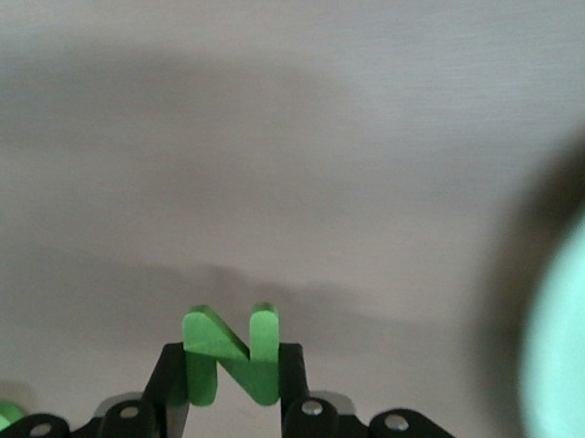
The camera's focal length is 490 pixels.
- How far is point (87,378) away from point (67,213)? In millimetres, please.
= 71
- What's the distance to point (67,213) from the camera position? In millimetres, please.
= 182
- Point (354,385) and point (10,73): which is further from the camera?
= point (354,385)
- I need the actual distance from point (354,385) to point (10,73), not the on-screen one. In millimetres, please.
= 181
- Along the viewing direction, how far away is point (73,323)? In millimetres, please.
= 194
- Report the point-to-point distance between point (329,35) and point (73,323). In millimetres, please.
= 150
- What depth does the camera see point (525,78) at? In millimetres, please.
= 175
